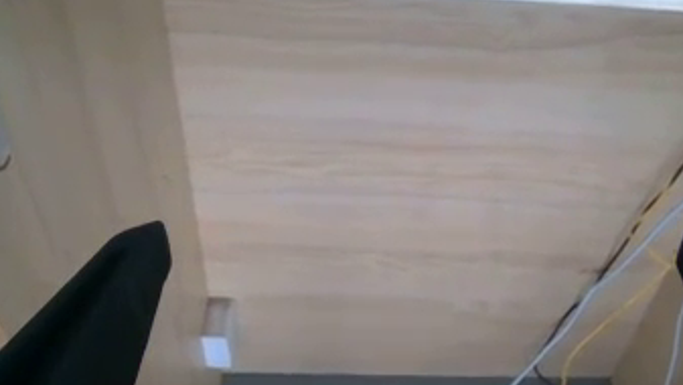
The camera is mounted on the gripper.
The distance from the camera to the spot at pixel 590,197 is 1030 mm.
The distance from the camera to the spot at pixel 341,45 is 874 mm.
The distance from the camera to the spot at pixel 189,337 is 1012 mm.
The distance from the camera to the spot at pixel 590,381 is 1295 mm.
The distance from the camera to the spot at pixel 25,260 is 389 mm.
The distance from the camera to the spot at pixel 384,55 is 882 mm.
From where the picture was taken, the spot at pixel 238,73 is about 896 mm away.
